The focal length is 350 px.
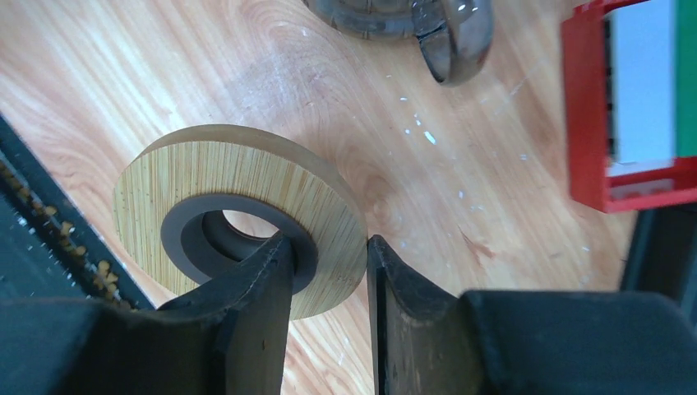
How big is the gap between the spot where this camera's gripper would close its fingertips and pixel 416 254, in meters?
0.087

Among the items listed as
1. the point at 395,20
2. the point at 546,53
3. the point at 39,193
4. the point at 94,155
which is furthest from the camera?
the point at 39,193

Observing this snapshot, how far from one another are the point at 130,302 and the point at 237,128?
0.684 feet

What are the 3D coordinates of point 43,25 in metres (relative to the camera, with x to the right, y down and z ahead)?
(-0.173, -0.097, 0.201)

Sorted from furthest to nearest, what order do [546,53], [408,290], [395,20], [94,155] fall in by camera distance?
[94,155]
[546,53]
[395,20]
[408,290]

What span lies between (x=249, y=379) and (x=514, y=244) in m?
0.181

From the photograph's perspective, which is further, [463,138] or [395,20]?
[463,138]

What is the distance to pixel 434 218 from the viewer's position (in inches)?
8.34

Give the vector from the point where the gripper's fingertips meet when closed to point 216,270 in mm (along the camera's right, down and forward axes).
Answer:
(-50, 15, 4)

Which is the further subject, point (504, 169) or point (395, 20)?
point (504, 169)

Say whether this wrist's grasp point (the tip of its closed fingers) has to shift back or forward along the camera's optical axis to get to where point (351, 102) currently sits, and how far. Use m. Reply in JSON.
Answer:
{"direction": "forward", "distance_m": 0.050}

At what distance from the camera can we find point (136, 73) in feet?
0.669

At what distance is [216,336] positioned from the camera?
0.063 meters

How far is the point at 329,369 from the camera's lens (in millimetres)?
240

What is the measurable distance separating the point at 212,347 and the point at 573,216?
0.704 ft

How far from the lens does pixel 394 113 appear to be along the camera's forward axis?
0.200 metres

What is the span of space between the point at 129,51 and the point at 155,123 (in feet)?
0.139

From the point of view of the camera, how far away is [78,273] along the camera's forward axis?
9.55 inches

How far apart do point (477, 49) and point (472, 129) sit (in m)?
0.081

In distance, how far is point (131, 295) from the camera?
252mm

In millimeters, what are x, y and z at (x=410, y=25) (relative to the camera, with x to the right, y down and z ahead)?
(31, -79, 164)

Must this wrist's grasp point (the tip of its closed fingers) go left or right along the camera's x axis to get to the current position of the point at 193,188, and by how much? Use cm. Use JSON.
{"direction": "left", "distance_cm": 4.6}

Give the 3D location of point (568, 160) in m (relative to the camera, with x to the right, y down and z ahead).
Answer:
(0.127, -0.020, 0.198)

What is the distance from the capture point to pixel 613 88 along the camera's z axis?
5.89 inches

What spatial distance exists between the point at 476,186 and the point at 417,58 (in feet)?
0.263

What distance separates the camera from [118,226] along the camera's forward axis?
13.5 cm

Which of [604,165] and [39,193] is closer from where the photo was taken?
[604,165]
